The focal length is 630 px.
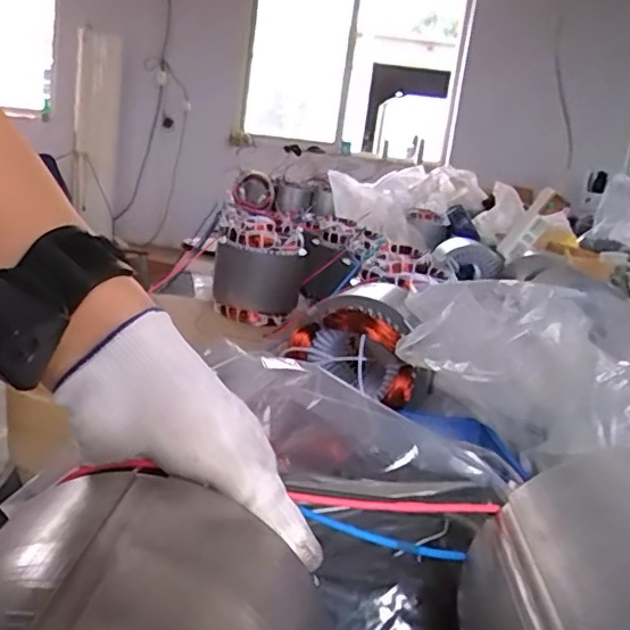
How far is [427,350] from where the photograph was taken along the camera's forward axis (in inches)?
23.51

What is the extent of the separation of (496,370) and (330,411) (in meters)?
0.210

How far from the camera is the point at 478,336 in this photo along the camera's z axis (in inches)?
26.14

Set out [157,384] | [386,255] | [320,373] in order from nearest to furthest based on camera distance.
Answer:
[157,384], [320,373], [386,255]

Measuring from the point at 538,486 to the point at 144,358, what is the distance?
0.671 ft

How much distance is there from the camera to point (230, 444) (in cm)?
25.9

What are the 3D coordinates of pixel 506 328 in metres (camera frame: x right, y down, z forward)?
(0.184, 0.011, 0.638)

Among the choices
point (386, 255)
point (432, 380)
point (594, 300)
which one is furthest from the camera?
point (386, 255)

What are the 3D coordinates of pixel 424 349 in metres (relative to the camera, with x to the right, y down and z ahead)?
(0.095, 0.030, 0.574)

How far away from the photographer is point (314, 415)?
20.35 inches

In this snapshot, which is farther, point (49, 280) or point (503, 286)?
point (503, 286)

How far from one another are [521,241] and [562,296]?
73.7 cm

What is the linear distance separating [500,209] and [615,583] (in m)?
2.166

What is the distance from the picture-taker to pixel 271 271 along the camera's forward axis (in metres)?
1.149

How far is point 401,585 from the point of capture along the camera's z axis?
375 millimetres

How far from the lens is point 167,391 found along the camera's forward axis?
0.848ft

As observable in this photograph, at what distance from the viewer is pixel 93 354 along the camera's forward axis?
0.259 meters

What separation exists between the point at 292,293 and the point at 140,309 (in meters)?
0.904

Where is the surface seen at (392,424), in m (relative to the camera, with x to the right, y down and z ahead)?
(0.057, 0.081, 0.486)

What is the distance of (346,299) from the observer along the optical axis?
28.24 inches

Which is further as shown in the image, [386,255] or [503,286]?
[386,255]

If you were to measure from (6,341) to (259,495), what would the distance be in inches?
4.60

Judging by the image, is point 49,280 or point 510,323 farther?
point 510,323
